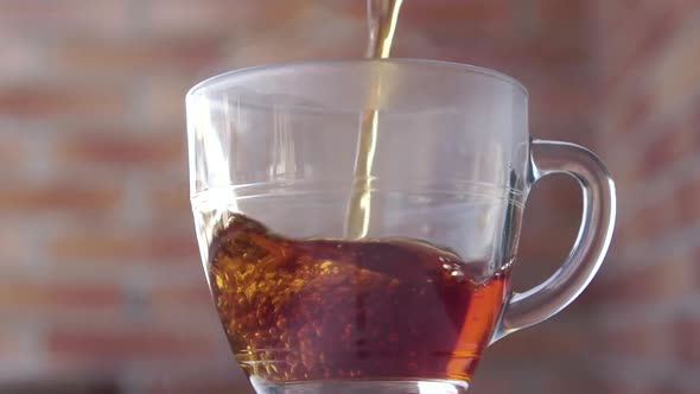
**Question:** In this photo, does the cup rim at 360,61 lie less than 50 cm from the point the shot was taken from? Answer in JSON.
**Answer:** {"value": true}

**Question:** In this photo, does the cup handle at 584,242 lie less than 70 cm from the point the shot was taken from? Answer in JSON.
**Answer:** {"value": true}

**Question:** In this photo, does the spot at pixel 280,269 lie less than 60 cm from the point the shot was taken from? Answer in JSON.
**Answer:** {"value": true}

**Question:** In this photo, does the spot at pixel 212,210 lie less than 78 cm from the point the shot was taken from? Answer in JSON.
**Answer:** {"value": true}

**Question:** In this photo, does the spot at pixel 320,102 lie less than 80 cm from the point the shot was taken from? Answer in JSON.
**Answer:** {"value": true}

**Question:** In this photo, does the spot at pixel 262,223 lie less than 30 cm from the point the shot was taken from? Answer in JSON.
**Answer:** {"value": false}

